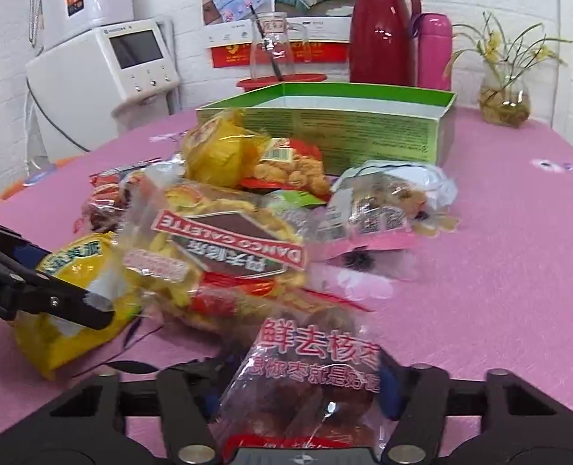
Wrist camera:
**Work out whether the spot at (17, 103) or the spot at (386, 43) is the more distant one.**
the spot at (17, 103)

**The red thermos jug located at (379, 27): more than 60 inches from the lens or not? True or false?**
false

**Please report how much more distance separates the camera from the spot at (343, 118) than from the spot at (471, 400).**
9.9 inches

**Looking at this photo, is the pink flask located at (434, 48) or the pink tablecloth located at (518, 287) farther from where the picture was taken?**
the pink flask

**Pick the farther one: the spot at (568, 250) or the spot at (213, 348).**
the spot at (568, 250)

**I need to know: is the spot at (465, 307) over 20 inches from the camera? True or false?**
false

**How far is the pink flask located at (434, 48) located from the pink tablecloth located at (518, 287)?**
19.6 inches

